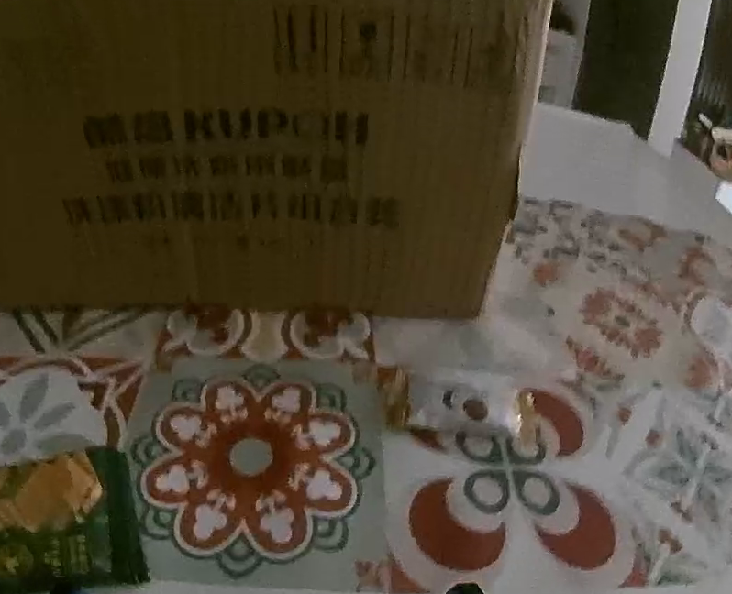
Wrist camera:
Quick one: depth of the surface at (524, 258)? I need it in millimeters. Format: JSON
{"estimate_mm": 318}

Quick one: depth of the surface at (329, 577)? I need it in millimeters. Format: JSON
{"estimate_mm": 150}

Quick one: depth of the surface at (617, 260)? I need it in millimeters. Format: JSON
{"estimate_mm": 338}

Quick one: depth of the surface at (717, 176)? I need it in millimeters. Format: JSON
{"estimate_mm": 1905}

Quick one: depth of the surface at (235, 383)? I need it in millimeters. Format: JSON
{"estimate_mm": 211}

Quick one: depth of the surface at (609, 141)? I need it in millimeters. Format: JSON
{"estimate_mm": 569}

